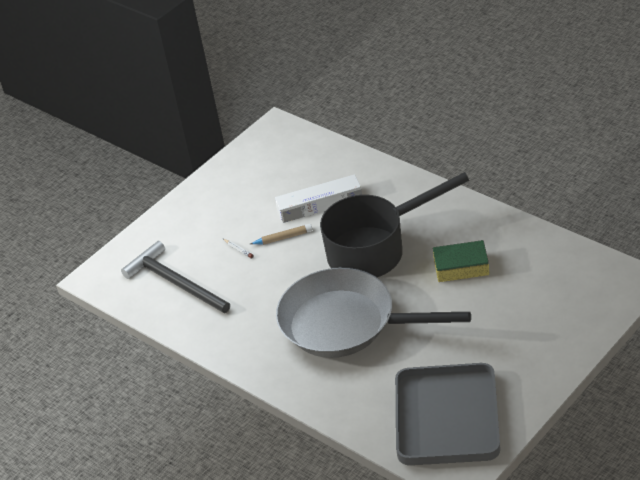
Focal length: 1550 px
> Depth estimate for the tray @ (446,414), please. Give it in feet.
9.7
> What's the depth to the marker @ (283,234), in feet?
11.1
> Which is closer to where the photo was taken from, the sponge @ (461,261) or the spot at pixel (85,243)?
sponge @ (461,261)
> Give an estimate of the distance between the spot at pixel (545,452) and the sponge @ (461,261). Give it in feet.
2.3
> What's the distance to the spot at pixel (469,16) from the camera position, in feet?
16.7
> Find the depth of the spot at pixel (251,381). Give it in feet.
10.2
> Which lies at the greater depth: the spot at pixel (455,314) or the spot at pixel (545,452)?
spot at pixel (545,452)
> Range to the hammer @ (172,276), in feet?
10.9
